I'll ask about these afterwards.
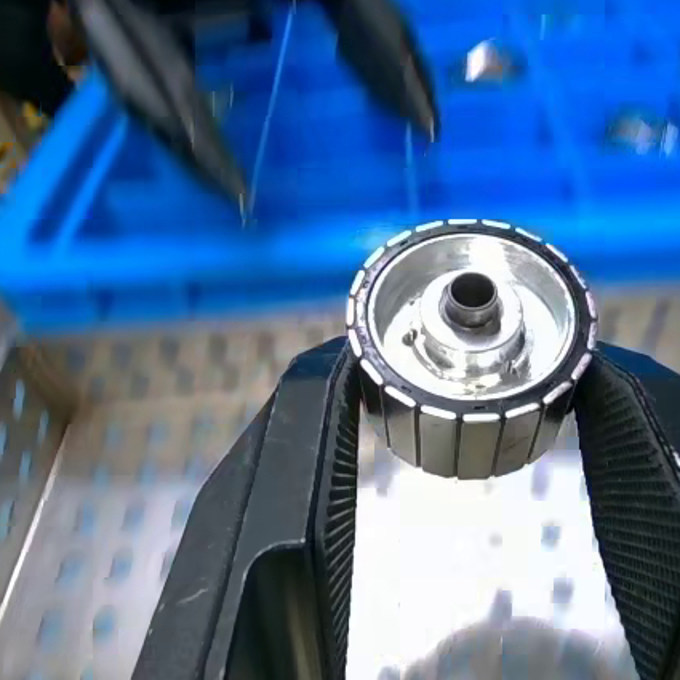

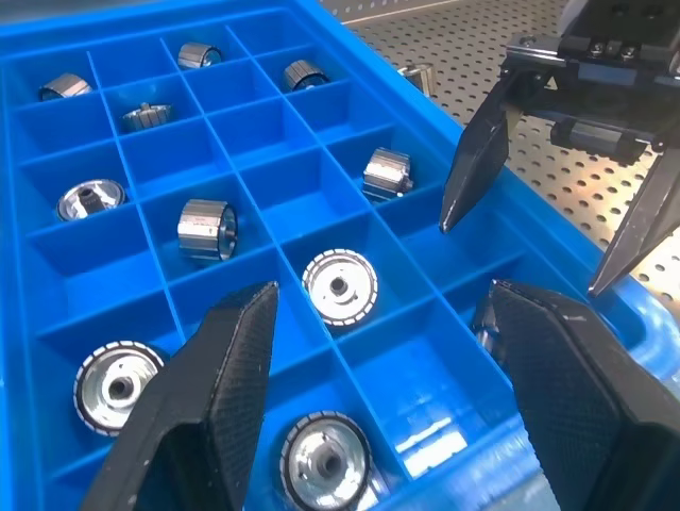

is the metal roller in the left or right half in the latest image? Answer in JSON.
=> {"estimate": "left"}
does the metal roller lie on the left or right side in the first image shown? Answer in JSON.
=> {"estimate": "right"}
